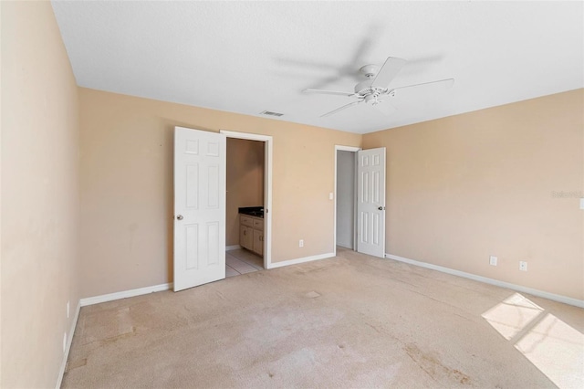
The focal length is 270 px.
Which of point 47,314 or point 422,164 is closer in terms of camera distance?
point 47,314

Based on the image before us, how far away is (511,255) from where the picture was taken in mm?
3539

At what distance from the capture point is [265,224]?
173 inches

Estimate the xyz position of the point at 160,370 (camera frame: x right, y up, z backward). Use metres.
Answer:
(-0.96, -1.28, -1.96)

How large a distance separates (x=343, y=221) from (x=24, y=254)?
5.39 metres

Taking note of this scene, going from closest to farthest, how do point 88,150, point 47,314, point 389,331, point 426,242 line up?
point 47,314 → point 389,331 → point 88,150 → point 426,242

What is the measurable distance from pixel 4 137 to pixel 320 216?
4370mm

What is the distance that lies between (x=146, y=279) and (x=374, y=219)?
388 cm

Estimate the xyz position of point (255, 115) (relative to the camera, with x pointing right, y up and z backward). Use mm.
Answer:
(-564, 1205, -4125)

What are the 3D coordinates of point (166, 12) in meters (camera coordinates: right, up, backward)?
(-0.80, 1.17, -1.73)

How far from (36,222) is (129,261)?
2.09m

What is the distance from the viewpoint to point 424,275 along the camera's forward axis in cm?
405

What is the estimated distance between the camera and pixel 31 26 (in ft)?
4.17

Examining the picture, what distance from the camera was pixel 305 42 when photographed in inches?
81.3

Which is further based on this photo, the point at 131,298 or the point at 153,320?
the point at 131,298

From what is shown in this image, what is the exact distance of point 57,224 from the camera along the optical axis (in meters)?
1.91

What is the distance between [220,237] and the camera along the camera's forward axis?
150 inches

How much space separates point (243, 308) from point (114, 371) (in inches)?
49.3

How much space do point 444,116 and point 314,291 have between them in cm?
326

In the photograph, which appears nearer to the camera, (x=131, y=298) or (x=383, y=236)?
(x=131, y=298)

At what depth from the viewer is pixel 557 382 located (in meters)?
1.86

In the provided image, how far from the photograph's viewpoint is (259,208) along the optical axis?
580 centimetres

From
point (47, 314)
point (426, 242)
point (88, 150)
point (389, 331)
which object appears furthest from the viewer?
point (426, 242)
